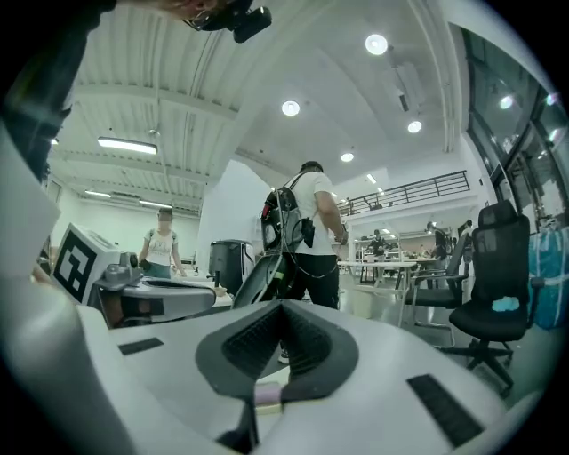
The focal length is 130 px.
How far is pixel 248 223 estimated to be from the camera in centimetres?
337.1

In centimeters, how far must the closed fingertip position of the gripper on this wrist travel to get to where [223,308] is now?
89.4

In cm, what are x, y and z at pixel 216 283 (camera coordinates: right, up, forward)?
(-57.2, -43.5, 101.7)

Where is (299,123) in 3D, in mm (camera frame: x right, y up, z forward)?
(498, 3723, 3810)

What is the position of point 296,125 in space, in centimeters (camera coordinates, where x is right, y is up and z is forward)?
(41.5, 370.1, 392.5)

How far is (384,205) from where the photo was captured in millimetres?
4955

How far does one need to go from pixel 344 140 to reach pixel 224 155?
15.773ft

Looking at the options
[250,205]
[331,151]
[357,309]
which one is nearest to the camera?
[357,309]

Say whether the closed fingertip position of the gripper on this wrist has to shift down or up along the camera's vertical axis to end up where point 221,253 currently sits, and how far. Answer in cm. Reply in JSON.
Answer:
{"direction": "down", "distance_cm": 29.4}

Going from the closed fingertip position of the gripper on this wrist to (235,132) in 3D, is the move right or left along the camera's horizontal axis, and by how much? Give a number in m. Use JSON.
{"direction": "left", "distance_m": 0.602}

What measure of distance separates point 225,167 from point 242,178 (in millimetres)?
1418

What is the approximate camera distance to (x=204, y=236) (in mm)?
2252

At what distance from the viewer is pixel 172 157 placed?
6.265ft

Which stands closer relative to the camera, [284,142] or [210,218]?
[210,218]

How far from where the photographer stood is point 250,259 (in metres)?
2.347

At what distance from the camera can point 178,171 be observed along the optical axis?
225.9 centimetres

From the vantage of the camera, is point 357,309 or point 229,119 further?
point 357,309

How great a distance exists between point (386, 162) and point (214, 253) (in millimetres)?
7168

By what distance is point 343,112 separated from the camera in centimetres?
320.1

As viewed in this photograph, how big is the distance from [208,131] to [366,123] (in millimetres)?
4881

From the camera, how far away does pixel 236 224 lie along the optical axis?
308.2cm

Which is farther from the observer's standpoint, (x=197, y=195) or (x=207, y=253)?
(x=197, y=195)

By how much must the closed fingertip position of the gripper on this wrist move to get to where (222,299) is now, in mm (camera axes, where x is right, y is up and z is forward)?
(-425, -414, 726)

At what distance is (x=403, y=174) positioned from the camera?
4.402m

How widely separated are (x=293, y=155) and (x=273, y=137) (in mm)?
1351

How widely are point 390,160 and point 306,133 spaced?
3891 millimetres

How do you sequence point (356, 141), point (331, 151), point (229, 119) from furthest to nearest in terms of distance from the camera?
1. point (331, 151)
2. point (356, 141)
3. point (229, 119)
